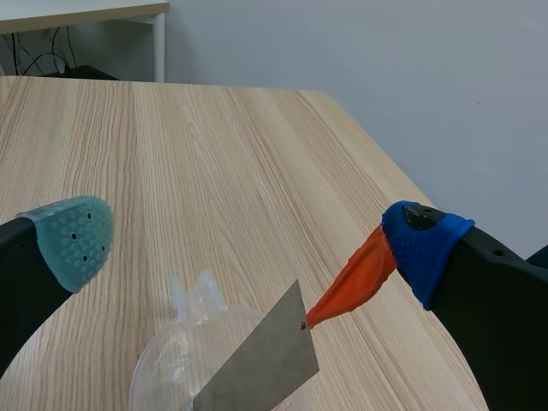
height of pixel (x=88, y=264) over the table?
18.5 centimeters

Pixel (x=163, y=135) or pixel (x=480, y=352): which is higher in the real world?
pixel (x=480, y=352)

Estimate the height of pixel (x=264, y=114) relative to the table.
0.0 centimeters

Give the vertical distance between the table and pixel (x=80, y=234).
19.5 centimeters

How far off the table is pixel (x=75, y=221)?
19.9 centimeters

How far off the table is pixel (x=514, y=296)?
22.6 centimeters

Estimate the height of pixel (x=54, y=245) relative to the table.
19.8 centimeters

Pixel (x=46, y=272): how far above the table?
19.3 centimeters

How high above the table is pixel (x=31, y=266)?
19.8 centimeters

